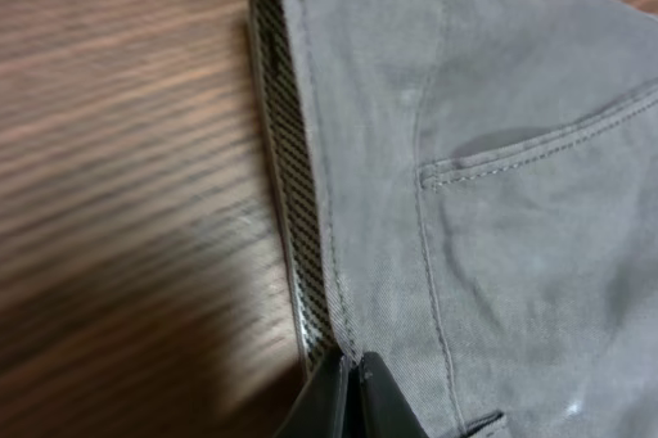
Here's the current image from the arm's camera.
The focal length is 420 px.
Input: Forward gap along the tool axis between gripper tips and the denim?
Output: 65 millimetres
Input: What would it take, sideways and vertically, for the arm to point at the denim?
Output: right by 59 millimetres, then up by 43 millimetres
